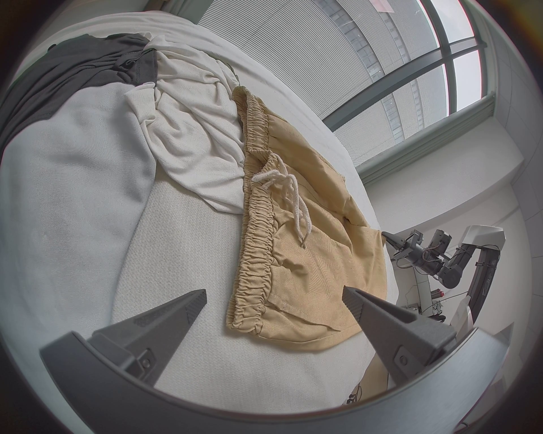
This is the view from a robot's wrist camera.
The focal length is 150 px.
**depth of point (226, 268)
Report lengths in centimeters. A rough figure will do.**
about 12 cm

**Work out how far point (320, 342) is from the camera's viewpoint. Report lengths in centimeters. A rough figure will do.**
about 13 cm

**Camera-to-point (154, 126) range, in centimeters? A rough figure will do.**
about 9 cm

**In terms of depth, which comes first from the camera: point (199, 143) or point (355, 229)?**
point (199, 143)

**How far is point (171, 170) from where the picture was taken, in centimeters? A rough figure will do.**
about 10 cm

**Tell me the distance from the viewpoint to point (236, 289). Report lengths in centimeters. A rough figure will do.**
about 10 cm

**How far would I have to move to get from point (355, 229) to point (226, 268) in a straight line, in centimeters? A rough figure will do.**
about 31 cm

